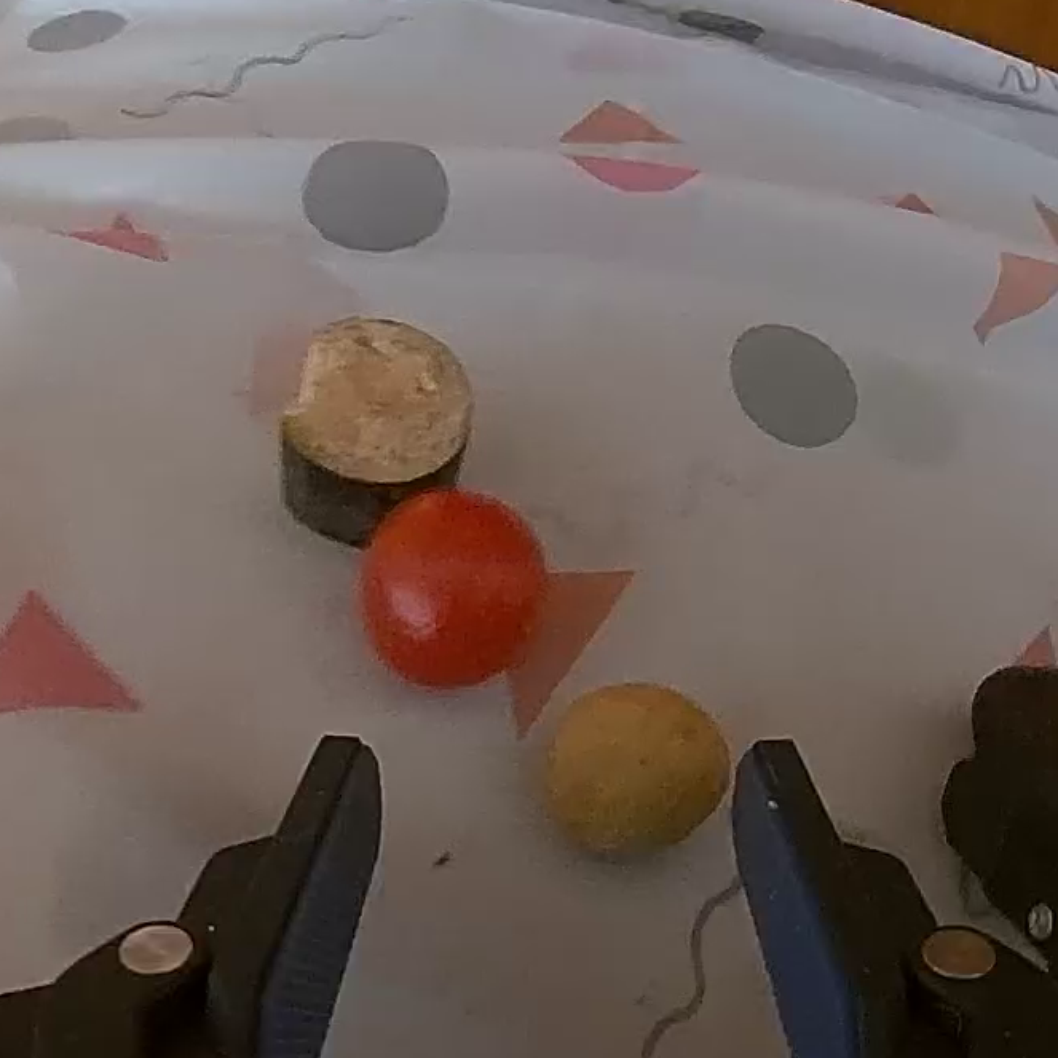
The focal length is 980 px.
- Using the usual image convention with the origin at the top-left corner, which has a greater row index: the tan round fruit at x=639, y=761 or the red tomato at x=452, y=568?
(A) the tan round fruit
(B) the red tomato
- A
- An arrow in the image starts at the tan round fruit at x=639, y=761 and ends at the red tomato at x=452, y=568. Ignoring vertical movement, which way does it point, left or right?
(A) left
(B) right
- A
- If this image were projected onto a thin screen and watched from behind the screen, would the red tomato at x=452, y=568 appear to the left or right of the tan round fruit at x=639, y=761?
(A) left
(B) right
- B
